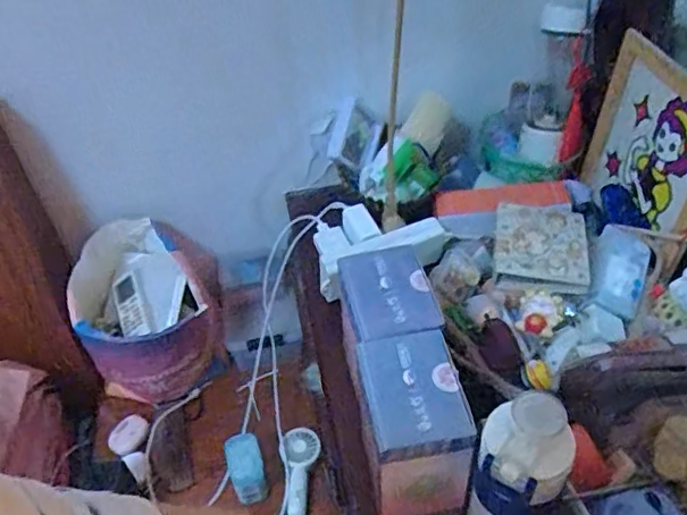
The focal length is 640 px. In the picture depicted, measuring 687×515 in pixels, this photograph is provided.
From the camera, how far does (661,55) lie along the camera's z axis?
77.4 centimetres

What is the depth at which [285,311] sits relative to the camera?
40.25 inches

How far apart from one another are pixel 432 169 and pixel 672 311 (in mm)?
354

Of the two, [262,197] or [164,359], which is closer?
[164,359]

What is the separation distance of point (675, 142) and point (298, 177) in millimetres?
535

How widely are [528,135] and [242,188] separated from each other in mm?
460

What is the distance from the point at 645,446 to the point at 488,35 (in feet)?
1.938

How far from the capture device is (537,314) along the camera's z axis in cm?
71.5

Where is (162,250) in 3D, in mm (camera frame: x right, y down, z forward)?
(-290, -12, 1034)

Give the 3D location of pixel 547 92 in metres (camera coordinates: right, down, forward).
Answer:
(0.298, -0.241, 0.936)

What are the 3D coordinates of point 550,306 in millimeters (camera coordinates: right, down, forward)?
(234, 56, 727)

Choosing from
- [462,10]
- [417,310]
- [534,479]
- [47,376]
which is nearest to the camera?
[534,479]

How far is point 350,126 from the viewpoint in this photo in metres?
0.932

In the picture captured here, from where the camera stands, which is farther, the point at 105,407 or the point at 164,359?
the point at 105,407

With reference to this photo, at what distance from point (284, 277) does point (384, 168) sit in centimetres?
24.9

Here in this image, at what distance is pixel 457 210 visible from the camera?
866 mm

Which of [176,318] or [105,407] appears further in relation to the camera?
[105,407]

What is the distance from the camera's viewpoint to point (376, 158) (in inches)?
34.65

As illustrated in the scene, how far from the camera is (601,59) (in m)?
0.870

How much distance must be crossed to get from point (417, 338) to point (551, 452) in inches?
6.27

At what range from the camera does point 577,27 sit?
87.5 cm

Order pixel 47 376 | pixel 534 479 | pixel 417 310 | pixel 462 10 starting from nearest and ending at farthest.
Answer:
pixel 534 479
pixel 417 310
pixel 462 10
pixel 47 376

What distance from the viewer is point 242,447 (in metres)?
0.889
